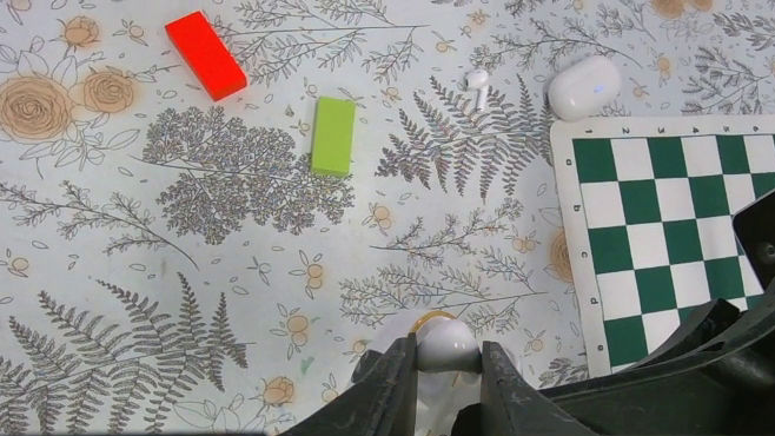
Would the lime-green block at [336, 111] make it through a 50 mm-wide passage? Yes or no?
Yes
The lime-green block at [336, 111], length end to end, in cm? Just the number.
5.3
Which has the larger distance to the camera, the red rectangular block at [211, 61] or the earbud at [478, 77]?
earbud
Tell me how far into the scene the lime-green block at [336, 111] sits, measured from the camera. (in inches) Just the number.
13.4
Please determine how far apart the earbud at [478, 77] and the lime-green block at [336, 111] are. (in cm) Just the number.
11.2
